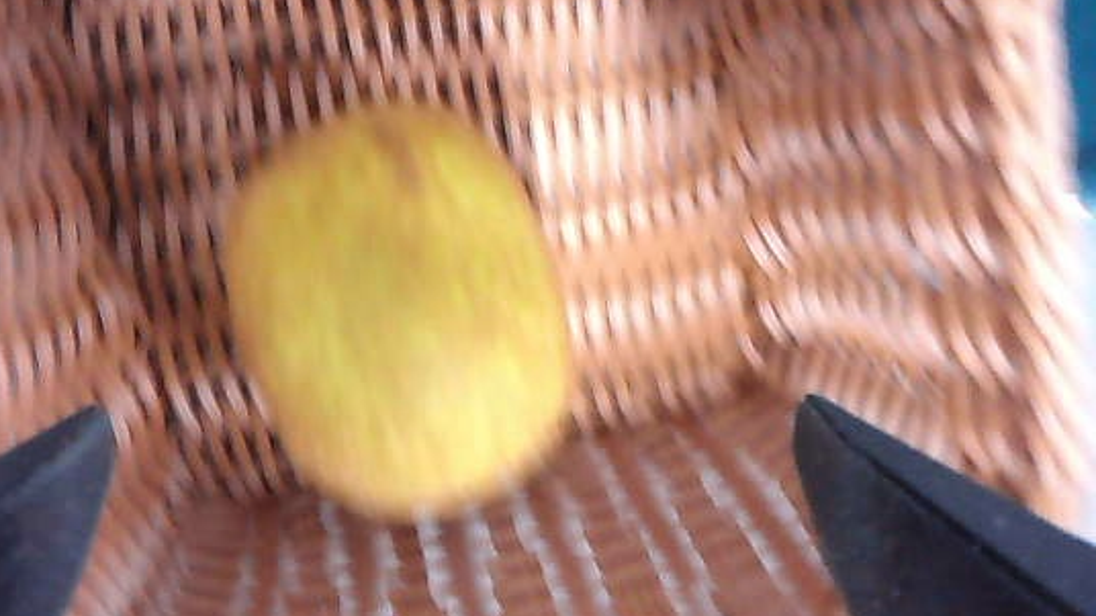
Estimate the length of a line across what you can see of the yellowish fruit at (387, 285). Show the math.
Physical size ≈ 6.8 cm
Edge pixels: (315, 127), (485, 497)
Size in pixels = √((485 - 315)² + (497 - 127)²) = 407 px
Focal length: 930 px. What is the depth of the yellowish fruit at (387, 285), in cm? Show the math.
Distance = focal length · physical size / size in pixels = 930 · 6.8 / 407 = 15.5 cm
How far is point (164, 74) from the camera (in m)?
0.183
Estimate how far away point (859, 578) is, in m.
0.106
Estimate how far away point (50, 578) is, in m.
0.107
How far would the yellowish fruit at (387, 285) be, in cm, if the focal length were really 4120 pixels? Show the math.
Distance = focal length · physical size / size in pixels = 4120 · 6.8 / 407 = 68.8 cm
